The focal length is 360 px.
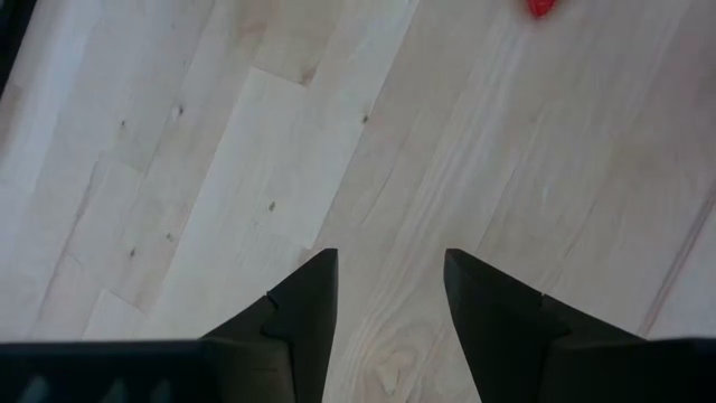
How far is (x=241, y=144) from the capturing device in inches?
9.85

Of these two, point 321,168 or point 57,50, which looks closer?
point 321,168

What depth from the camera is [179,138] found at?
10.29 inches

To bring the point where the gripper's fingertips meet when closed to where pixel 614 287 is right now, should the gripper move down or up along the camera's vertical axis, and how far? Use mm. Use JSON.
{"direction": "down", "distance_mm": 26}

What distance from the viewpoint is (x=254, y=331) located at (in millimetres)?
60

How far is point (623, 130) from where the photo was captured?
19.8cm

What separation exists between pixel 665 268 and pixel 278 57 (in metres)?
0.263

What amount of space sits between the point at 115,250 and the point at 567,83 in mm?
327

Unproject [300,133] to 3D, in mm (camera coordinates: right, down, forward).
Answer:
(-40, -47, 241)

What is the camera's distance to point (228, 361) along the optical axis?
0.038m

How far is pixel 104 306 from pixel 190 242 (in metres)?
0.090

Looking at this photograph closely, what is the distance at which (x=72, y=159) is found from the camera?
282 millimetres

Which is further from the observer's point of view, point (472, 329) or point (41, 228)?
point (41, 228)

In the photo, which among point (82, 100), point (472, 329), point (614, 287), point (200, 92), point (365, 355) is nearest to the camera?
point (472, 329)

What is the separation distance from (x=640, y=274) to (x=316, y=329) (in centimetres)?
20.0

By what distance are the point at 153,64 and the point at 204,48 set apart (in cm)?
4.3

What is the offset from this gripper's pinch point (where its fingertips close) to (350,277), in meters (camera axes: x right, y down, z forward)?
(-0.017, 0.027, 0.121)

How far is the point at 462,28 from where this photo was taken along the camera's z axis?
219mm

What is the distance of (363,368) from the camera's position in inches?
8.94

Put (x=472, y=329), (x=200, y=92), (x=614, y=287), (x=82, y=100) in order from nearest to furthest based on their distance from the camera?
(x=472, y=329), (x=614, y=287), (x=200, y=92), (x=82, y=100)

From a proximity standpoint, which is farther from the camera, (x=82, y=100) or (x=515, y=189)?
(x=82, y=100)

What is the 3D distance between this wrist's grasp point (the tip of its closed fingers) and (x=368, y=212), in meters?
0.121

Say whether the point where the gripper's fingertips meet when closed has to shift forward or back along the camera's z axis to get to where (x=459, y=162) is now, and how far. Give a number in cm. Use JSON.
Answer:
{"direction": "forward", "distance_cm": 10.8}

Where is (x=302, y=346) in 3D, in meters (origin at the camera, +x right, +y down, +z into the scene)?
(-0.011, 0.026, 0.067)

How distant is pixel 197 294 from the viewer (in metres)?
0.254

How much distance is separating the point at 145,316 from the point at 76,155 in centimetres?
13.9

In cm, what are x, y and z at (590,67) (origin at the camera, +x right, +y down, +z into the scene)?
(13.0, -7.8, 20.3)
